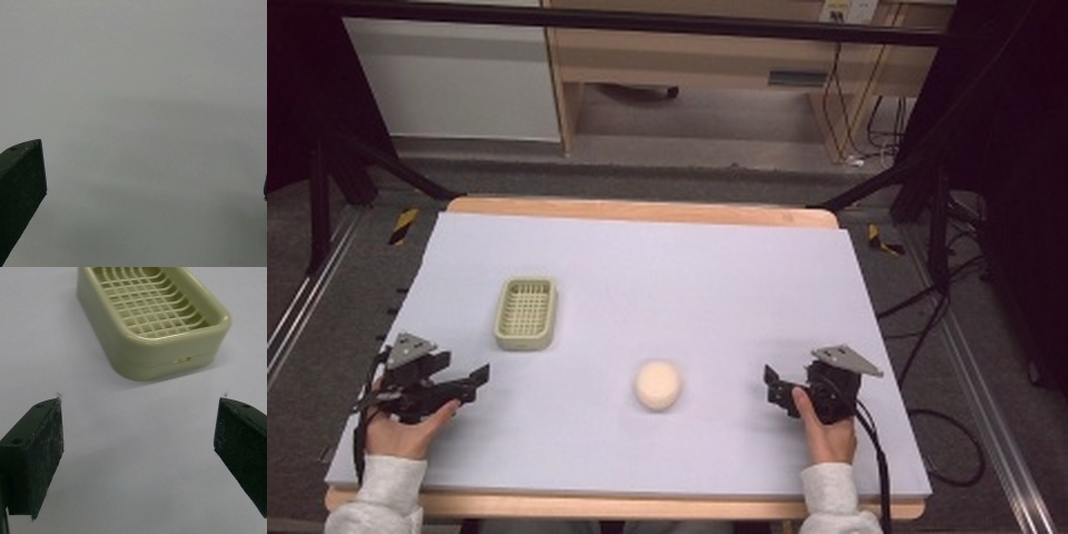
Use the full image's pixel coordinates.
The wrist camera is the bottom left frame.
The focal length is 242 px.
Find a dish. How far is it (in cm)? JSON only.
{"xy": [152, 319], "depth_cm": 19.0}
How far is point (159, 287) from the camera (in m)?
0.215
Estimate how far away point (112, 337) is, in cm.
16.2
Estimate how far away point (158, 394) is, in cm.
16.6
